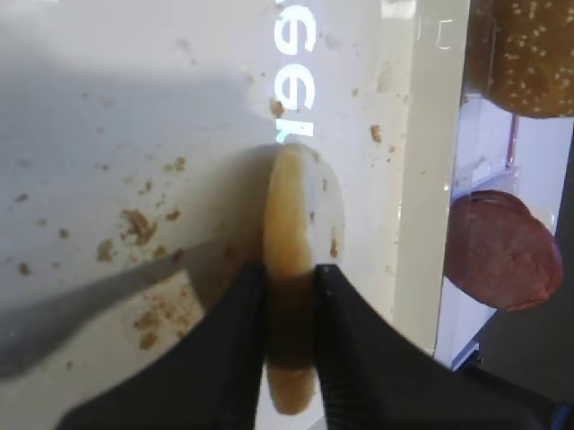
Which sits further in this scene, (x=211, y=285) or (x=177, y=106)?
(x=211, y=285)

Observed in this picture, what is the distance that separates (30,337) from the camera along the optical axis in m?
0.110

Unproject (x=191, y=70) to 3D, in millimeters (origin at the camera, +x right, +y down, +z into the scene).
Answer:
(-29, -37, 130)

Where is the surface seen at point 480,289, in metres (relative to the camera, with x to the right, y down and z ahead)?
(0.112, 0.056, 0.259)

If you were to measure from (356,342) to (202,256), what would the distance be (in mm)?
80

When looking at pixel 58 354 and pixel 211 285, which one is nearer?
pixel 58 354

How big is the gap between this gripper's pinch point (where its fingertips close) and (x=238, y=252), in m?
0.042

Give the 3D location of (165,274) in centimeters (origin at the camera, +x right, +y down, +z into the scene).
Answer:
(-3.8, 2.5, 13.6)

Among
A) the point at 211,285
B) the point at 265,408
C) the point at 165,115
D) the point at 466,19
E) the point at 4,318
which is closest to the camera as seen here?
the point at 4,318

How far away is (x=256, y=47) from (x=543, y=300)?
8.01 inches

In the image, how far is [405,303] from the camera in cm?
26.2

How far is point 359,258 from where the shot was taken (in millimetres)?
223

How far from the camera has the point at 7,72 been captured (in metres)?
0.097

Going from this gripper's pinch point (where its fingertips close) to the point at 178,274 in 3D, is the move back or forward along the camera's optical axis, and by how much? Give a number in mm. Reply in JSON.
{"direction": "forward", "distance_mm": 19}

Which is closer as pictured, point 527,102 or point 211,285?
point 211,285

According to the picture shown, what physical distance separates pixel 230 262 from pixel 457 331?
29.2 cm

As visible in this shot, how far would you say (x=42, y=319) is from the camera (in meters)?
0.111

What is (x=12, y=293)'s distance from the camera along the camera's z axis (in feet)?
0.344

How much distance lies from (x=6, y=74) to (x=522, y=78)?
0.220m

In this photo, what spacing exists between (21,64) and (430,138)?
0.624 feet

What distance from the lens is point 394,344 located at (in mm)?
77

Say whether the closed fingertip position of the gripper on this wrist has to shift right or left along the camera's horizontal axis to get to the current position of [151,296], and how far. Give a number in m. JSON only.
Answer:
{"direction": "left", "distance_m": 0.043}

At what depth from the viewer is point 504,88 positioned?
22.8 cm

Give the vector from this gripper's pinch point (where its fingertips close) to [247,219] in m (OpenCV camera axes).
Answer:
(-0.016, -0.019, 0.037)

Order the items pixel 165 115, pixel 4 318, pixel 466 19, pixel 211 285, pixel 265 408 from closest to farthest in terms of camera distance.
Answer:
pixel 4 318, pixel 165 115, pixel 211 285, pixel 265 408, pixel 466 19

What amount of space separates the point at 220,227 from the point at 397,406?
0.333 feet

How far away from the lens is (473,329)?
0.414 m
